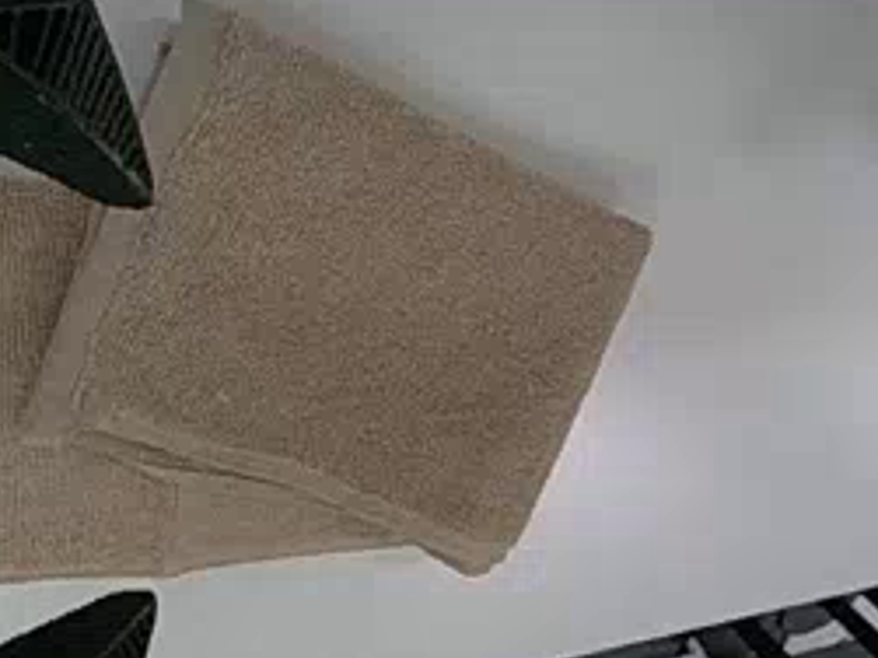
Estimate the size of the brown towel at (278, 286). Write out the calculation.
True size ≈ 19.7 cm
Endpoints: (107, 214), (570, 411)
Size in the image = √((570 - 107)² + (411 - 214)²) = 503 px
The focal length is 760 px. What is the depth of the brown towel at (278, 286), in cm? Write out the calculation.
Depth = focal length × true size / size in the image = 760 × 19.7 / 503 = 29.8 cm
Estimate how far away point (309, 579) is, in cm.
37.5
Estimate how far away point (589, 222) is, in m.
0.303
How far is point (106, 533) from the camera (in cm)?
30.7
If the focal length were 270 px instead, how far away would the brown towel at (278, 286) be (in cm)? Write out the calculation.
Depth = focal length × true size / size in the image = 270 × 19.7 / 503 = 10.6 cm
